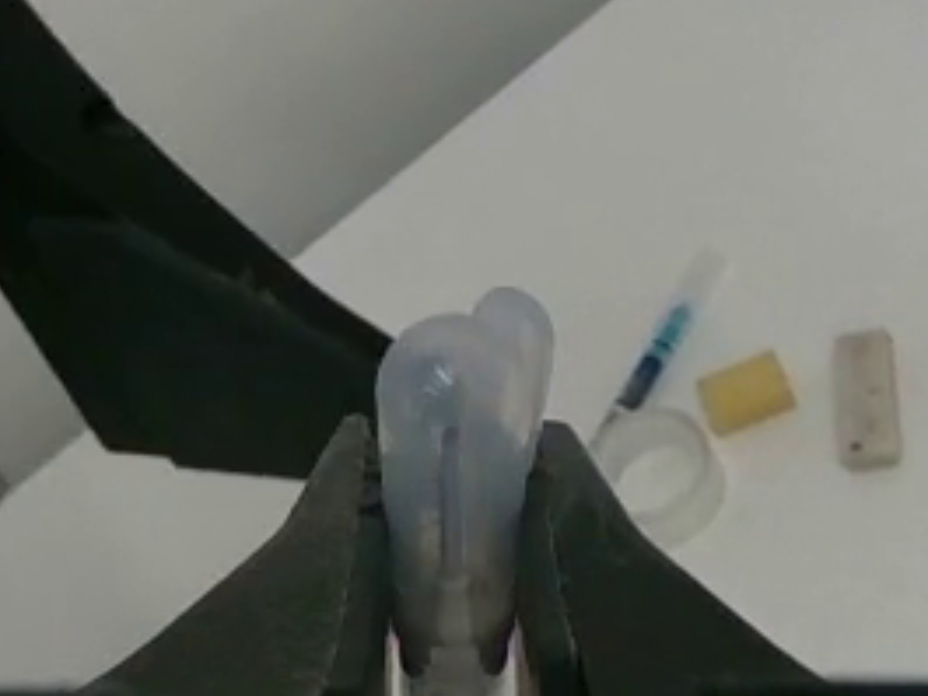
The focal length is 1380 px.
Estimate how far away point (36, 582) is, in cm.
62.8
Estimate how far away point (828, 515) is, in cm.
47.9
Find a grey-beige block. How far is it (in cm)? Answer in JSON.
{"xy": [863, 393], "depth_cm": 49.3}
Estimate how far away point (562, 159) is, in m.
0.662
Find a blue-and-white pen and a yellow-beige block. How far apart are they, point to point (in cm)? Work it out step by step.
Blue-and-white pen: pixel (670, 337), depth ≈ 55.7 cm
Yellow-beige block: pixel (747, 393), depth ≈ 51.4 cm
Gap across the image ≈ 2.9 cm
Depth gap = 55.7 - 51.4 = 4.3 cm
Total distance = √(gap across the image² + depth gap²) = √(2.9² + 4.3²) = 5.2 cm
